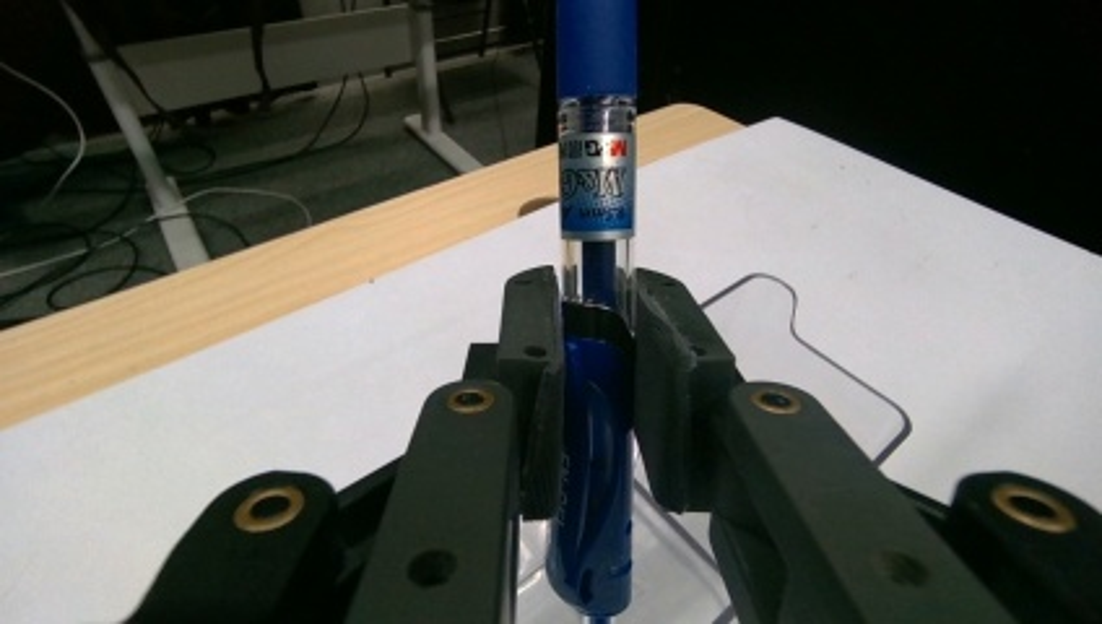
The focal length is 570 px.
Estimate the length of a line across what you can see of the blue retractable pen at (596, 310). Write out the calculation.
Real size ≈ 1.2 cm
Endpoints: (565, 310), (633, 310)
Apparent size = 633 − 565 = 68 px
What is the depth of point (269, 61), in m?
1.29
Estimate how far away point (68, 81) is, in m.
1.34
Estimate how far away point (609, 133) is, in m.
0.09
